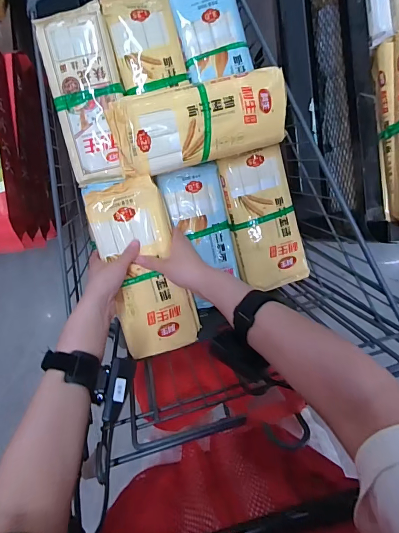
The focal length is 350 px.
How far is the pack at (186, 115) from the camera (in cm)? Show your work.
Opposite edges: (114, 141), (286, 106)
Actual size ~ 26.2 cm
Size in the image = sqrt((286 - 114)**2 + (141 - 106)**2) = 176 px
Distance = focal length * actual size / size in the image = 350 * 26.2 / 176 = 52.1 cm
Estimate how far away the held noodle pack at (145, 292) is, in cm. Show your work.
Opposite edges: (116, 180), (167, 352)
Actual size ~ 27.8 cm
Size in the image = sqrt((167 - 116)**2 + (352 - 180)**2) = 179 px
Distance = focal length * actual size / size in the image = 350 * 27.8 / 179 = 54.4 cm
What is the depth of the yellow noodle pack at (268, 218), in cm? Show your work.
Opposite edges: (244, 154), (278, 288)
Actual size ~ 24.9 cm
Size in the image = sqrt((278 - 244)**2 + (288 - 154)**2) = 138 px
Distance = focal length * actual size / size in the image = 350 * 24.9 / 138 = 63.2 cm
